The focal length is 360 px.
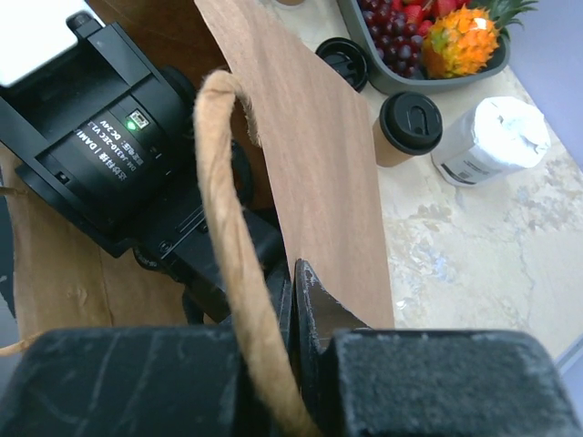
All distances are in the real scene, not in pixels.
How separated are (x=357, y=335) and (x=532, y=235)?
2.195 feet

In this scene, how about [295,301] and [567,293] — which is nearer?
[295,301]

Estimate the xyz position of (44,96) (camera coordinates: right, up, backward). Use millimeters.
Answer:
(-103, 52, -143)

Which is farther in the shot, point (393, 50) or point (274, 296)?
point (393, 50)

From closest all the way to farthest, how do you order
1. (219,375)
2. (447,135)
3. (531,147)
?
(219,375) → (531,147) → (447,135)

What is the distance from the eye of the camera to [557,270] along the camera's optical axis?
581mm

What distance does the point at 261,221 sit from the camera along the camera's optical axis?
162 millimetres

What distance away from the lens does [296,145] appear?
0.16m

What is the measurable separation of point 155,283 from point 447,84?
501mm

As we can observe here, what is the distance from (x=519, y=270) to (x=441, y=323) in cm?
16.9

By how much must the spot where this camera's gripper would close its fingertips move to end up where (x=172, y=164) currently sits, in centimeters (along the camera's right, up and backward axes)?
(-6.0, 4.7, -2.4)

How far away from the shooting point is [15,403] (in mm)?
30

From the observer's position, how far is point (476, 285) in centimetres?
54.1

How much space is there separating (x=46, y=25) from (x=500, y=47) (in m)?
0.64

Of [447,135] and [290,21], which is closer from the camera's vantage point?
[447,135]

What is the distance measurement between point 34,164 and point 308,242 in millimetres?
113

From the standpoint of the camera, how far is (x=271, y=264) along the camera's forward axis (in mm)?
153

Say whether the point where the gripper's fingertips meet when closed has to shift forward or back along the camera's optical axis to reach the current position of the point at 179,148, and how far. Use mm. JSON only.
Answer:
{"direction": "forward", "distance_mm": 22}

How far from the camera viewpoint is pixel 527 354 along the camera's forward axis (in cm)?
3.2

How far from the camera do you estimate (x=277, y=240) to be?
156 millimetres

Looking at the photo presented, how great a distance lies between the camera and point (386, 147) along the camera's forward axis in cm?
48.4

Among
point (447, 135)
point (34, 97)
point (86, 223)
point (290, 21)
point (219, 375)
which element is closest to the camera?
point (219, 375)

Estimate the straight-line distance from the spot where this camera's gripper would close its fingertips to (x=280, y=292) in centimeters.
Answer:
4.7

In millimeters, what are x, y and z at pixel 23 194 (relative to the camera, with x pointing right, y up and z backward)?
(-146, 16, -188)

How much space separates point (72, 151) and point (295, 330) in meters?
0.12

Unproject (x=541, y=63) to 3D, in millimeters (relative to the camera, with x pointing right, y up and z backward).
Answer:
(423, 281, -617)

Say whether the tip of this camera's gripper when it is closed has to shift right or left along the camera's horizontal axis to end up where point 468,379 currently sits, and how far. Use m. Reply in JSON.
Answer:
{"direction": "right", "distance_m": 0.016}
